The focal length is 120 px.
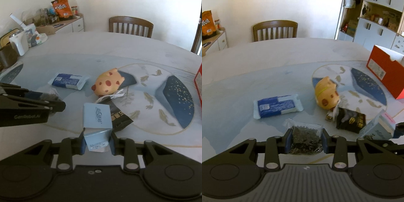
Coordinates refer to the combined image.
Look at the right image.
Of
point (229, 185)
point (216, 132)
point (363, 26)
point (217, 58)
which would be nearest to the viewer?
point (229, 185)

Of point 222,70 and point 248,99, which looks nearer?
point 248,99

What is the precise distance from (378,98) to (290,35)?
1.123m

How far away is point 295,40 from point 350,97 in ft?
1.474

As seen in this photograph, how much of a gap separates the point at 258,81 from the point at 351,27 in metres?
2.949

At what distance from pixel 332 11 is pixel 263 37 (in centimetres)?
85.5

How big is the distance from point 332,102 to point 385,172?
17.8 centimetres

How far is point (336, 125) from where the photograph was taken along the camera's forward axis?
0.215 meters

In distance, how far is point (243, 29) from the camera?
0.892 metres

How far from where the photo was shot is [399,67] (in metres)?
0.276

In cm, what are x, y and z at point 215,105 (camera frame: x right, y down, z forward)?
(-21.7, 1.0, 23.1)

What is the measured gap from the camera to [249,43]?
20.20 inches

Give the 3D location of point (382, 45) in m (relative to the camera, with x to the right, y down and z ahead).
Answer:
(1.539, -1.089, 1.688)

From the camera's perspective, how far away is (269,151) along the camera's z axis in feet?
0.252

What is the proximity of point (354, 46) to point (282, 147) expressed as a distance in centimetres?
74.8

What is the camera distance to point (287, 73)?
33.7 cm

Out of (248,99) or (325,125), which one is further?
(248,99)

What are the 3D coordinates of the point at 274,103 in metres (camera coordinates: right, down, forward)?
(-0.059, 0.005, 0.233)

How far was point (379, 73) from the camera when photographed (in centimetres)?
37.6

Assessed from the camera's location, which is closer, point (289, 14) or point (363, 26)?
point (289, 14)

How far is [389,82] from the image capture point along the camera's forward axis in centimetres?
33.0

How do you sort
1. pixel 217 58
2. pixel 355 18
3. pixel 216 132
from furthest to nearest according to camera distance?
pixel 355 18 > pixel 217 58 > pixel 216 132

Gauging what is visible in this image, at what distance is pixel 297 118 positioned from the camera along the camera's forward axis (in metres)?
0.233
